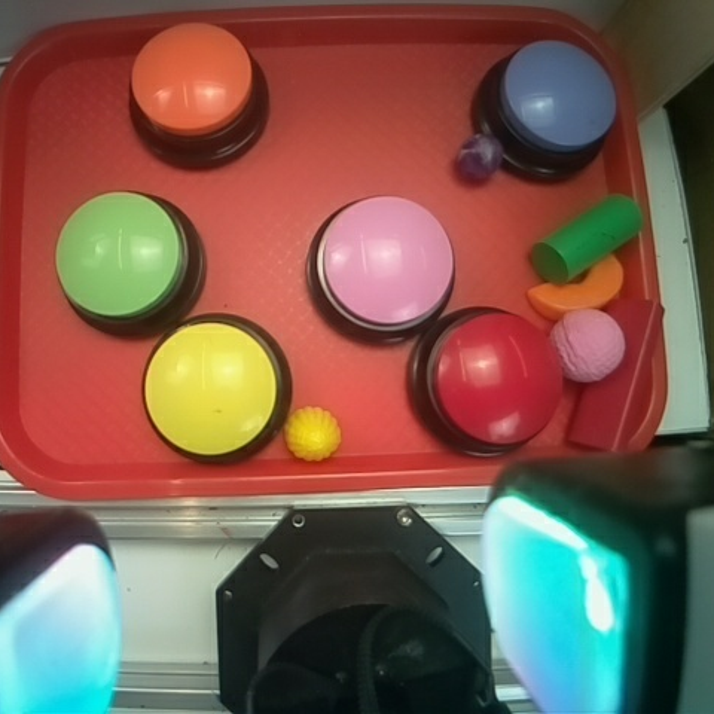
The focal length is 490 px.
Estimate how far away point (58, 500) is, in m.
0.294
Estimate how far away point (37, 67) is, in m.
0.309
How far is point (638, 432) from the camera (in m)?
0.283
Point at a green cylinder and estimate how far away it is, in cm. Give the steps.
Pixel: (603, 229)
Edges: (537, 273), (637, 206)
Span in pixels = sqrt((637 - 537)^2 + (273 - 206)^2) = 120 px
Actual span: about 7.0 cm
Depth = focal length * actual span / span in pixels = 490 * 7.0 / 120 = 28.6 cm
